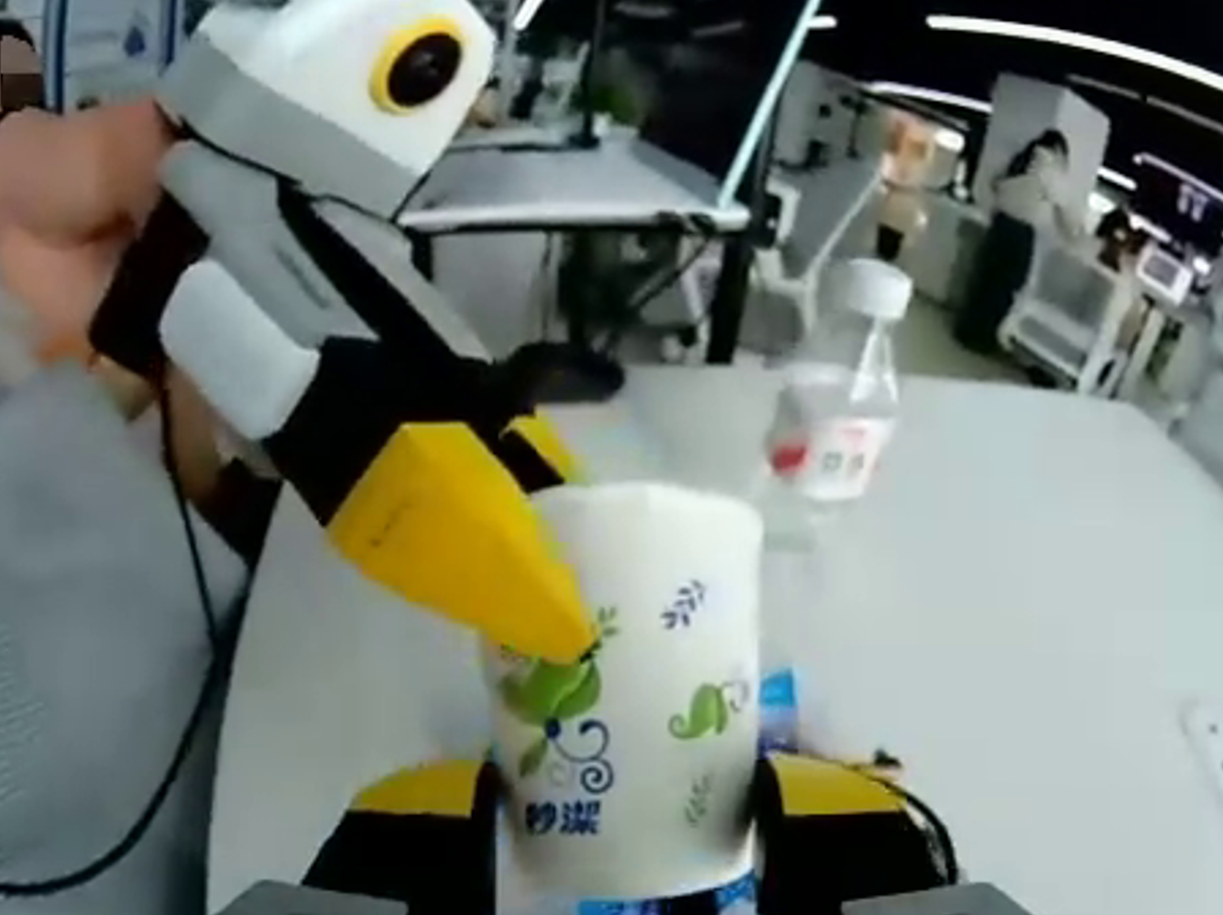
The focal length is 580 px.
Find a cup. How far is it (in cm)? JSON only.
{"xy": [625, 750], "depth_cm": 9.4}
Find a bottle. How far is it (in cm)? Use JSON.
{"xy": [837, 404], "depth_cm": 24.5}
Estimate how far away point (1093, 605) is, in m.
0.315
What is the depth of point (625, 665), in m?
0.100
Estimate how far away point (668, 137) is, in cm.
50.1
